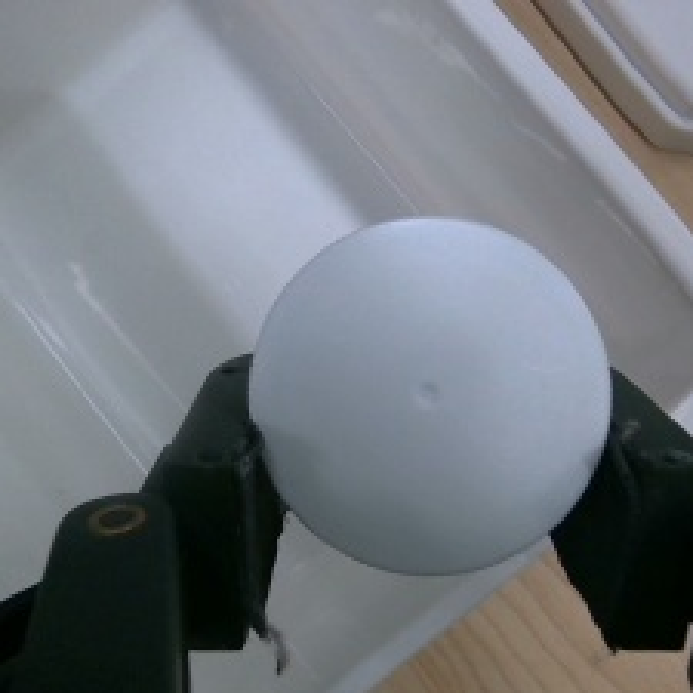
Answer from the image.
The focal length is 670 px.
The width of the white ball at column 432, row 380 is 44 millimetres.
